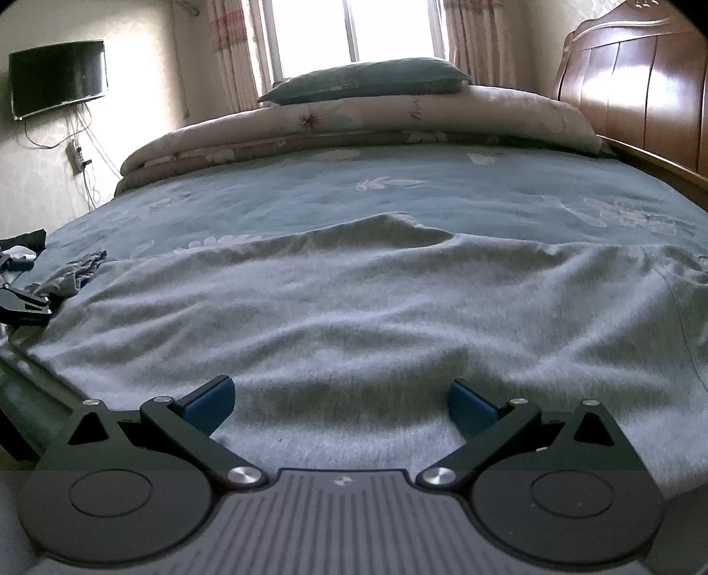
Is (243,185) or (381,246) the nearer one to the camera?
(381,246)

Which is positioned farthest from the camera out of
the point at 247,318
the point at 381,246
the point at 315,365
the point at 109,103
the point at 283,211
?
the point at 109,103

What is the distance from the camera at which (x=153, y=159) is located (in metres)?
1.156

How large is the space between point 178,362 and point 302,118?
94.5 cm

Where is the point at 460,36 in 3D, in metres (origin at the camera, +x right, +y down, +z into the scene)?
(0.801, -1.811, 1.575)

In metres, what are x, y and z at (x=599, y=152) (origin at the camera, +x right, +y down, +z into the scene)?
(0.765, -0.452, 0.679)

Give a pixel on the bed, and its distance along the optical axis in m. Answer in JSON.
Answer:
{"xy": [442, 194], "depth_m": 0.415}

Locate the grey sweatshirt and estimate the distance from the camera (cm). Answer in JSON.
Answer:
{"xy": [376, 319], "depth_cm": 19.9}

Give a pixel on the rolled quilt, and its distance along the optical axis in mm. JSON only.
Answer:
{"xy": [354, 124], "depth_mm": 874}

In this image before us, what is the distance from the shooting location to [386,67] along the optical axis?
2.741 ft

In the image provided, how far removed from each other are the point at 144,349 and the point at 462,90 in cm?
104.0

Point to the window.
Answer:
(349,26)

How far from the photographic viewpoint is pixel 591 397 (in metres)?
0.120

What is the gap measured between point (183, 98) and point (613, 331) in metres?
2.993

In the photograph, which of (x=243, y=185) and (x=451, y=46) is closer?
(x=243, y=185)

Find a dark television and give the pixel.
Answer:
(58, 77)

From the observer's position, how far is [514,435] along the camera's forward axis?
0.068m

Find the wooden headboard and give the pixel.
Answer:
[641,92]

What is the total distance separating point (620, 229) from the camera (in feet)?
0.922

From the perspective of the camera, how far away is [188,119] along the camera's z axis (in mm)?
2232

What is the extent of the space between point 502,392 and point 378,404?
0.058m

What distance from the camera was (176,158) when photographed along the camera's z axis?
1115mm

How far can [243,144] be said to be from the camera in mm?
1034
